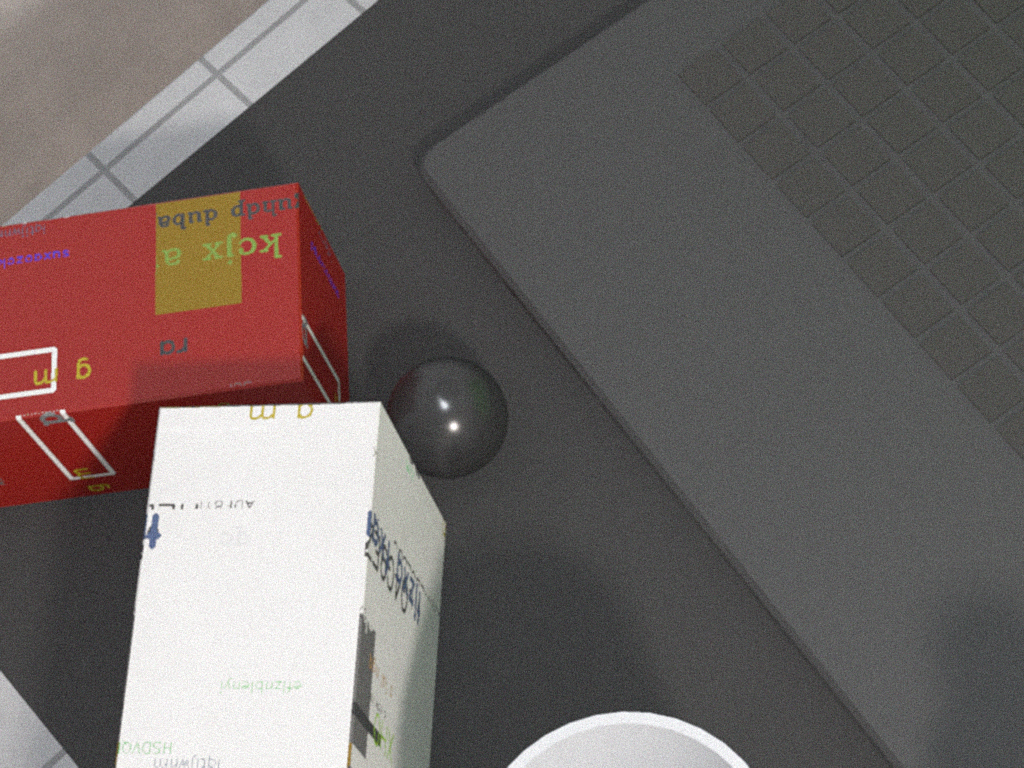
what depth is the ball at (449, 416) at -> ~74.0 cm
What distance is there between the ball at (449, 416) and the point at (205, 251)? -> ~9.5 cm
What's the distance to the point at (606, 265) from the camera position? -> ~78.2 cm
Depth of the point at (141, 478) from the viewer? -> ~78.2 cm
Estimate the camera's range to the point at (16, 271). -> ~75.8 cm
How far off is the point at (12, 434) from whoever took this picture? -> ~74.5 cm
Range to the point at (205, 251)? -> ~74.8 cm
